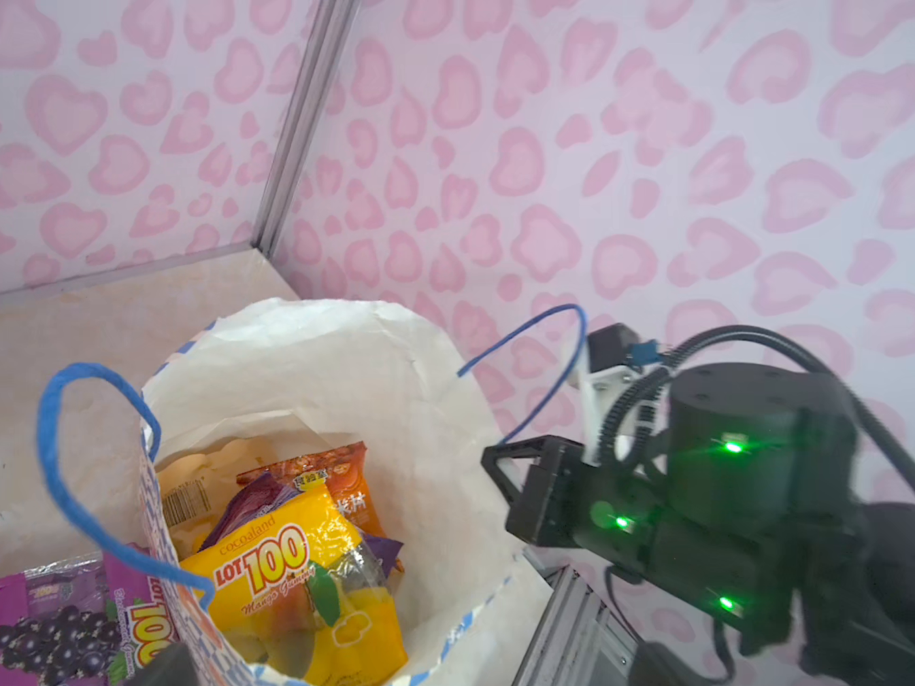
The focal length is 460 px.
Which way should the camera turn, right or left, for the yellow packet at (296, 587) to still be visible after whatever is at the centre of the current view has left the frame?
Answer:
left
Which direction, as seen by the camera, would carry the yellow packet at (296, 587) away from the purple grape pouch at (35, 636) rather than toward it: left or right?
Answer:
right
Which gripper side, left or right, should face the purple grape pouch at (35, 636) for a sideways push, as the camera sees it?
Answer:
left
